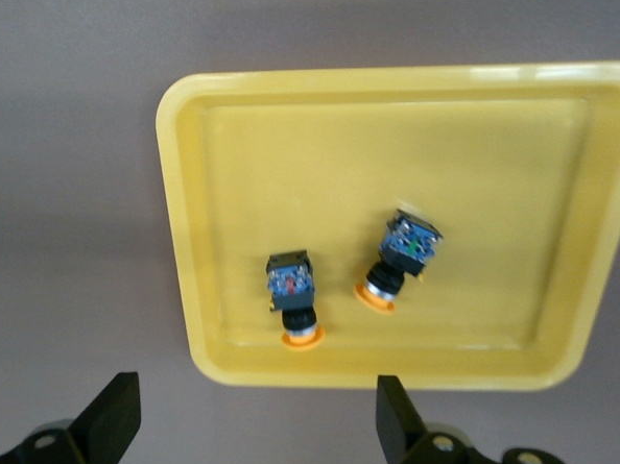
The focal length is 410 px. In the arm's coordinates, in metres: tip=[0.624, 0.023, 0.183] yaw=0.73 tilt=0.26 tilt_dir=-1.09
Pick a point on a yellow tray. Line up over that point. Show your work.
Yellow tray: pixel (296, 160)
Where the gripper would land: (287, 230)
Error right in the image ≈ 0.008 m
Error up in the image ≈ 0.059 m
Image right, in the arm's axes = (cos(yaw), sin(yaw)) = (cos(0.73), sin(0.73)) = (0.745, 0.667)
Image up, in the arm's axes = (-sin(yaw), cos(yaw)) = (-0.667, 0.745)
Move = error right × image right + error up × image up = 0.008 × (0.745, 0.667) + 0.059 × (-0.667, 0.745) = (-0.033, 0.049) m
Goal = tip + move = (0.624, 0.023) + (-0.033, 0.049) = (0.591, 0.072) m
Distance to move = √((-0.033)² + 0.049²) = 0.059 m
Lined up before the move (within 0.02 m)? 0.059 ≥ 0.02, so no
